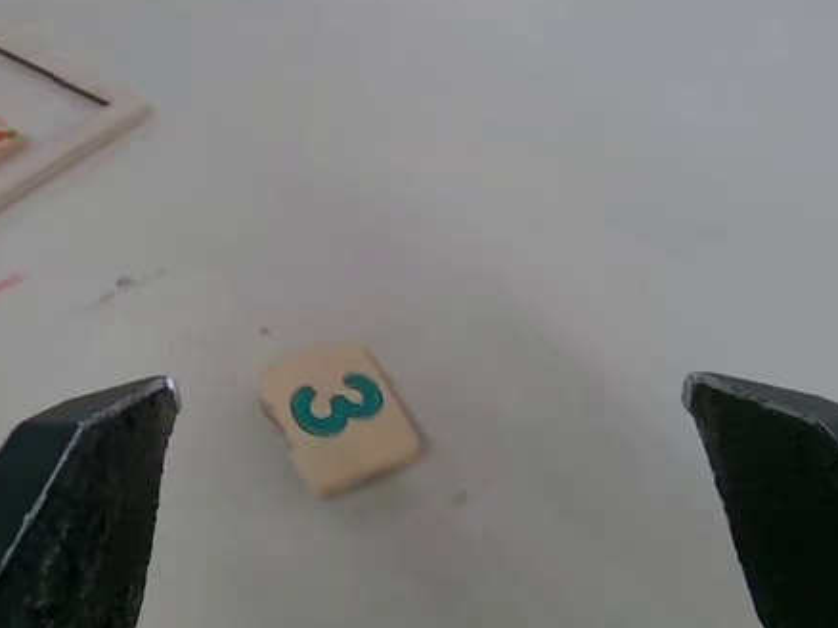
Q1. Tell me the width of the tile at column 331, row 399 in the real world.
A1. 2.7 centimetres

